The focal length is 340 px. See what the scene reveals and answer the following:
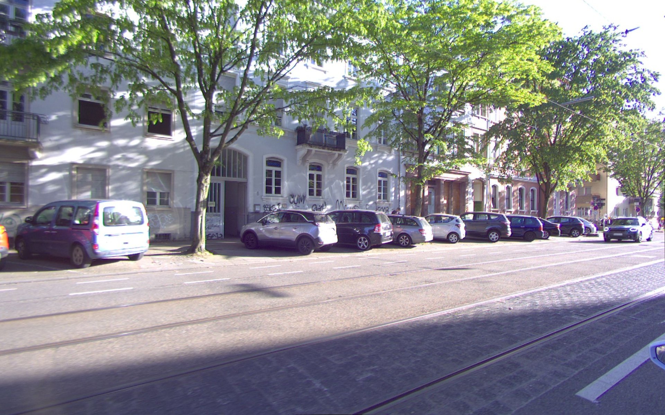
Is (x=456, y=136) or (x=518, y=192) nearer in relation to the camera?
(x=456, y=136)

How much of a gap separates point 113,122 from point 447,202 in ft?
74.7

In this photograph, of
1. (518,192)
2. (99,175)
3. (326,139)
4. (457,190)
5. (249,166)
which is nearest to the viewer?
(99,175)

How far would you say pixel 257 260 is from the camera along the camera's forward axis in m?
10.9

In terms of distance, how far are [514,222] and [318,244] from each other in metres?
15.3

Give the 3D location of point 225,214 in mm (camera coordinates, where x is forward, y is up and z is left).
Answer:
(20622, -285, 6627)

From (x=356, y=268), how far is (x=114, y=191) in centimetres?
1119

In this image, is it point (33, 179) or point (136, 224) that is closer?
point (136, 224)

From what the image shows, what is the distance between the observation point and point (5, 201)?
12544mm

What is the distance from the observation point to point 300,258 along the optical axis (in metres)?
11.7

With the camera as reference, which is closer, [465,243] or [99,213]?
[99,213]

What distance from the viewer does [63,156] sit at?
13331 mm

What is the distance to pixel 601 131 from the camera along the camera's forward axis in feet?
69.2

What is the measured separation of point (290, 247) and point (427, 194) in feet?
50.4

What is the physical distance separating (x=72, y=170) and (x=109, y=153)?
141 cm

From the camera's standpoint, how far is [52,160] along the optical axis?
43.0 ft

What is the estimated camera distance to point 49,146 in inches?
515

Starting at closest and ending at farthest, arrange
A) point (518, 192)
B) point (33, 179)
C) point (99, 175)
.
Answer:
point (33, 179)
point (99, 175)
point (518, 192)

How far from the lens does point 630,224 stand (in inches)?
856

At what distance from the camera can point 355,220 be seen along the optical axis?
14.3m

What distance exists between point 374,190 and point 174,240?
12.5 metres

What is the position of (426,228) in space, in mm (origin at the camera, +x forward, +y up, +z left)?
(16080, -818, -4306)

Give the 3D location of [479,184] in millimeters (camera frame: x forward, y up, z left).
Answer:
(29820, 2139, -12632)
